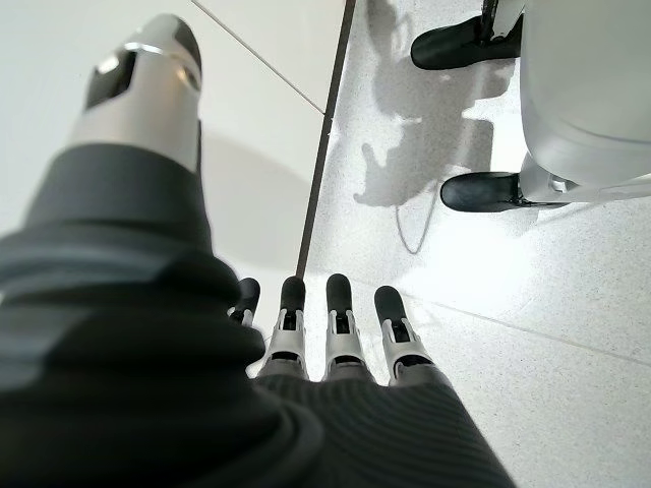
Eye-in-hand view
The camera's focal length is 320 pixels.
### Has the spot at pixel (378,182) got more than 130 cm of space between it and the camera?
No.

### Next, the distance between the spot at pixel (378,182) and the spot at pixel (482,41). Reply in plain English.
The vector from the spot at pixel (378,182) to the spot at pixel (482,41) has a length of 27.3 cm.

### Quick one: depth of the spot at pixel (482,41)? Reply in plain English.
The estimated depth of the spot at pixel (482,41) from the camera is 53.2 cm.

